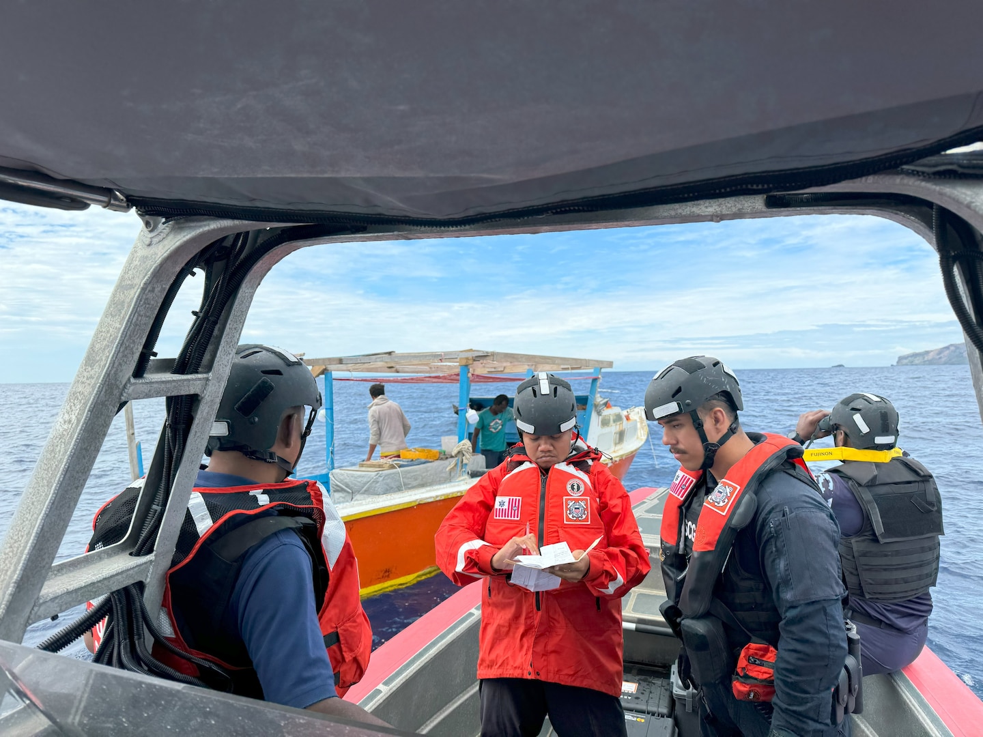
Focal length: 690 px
Operator: I need the width of the black safety helmet located at (x=263, y=402).
[A] 0.12 m
[B] 0.23 m
[C] 0.43 m
[D] 0.81 m
Robot: [B]
Operator: narrower than 0.2 m, the orange pouch on belt?
[A] Yes
[B] No
Robot: [A]
Operator: Check the length of the orange pouch on belt.
[A] 0.46 m
[B] 0.15 m
[C] 0.09 m
[D] 0.26 m
Robot: [B]
Operator: Please tell me the depth of the orange pouch on belt as seen from the camera.
[A] 1.78 m
[B] 13.65 m
[C] 3.50 m
[D] 6.92 m
Robot: [A]
